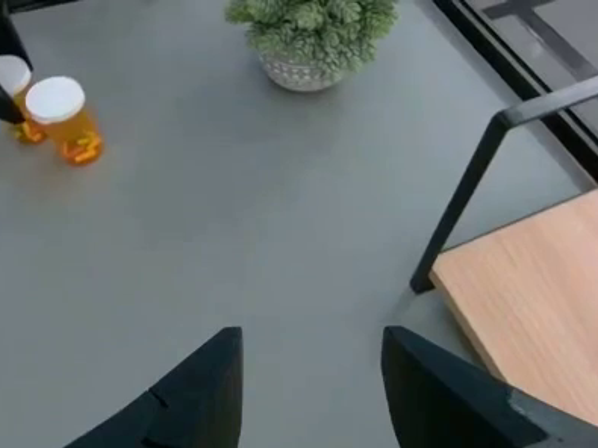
Does the gripper undershoot the orange pill bottle at pixel x=56, y=106 with its fingertips when it advances 20 in in its pointing direction? Reply YES or NO.
NO
Could you work out how the orange pill bottle at pixel x=56, y=106 must move to reach the yellow bottle at pixel x=9, y=67, in terms of the camera's left/right, up/down and forward/back? (Unit: inches)
Left 1.9 in, then up 1.6 in, then forward 0.7 in
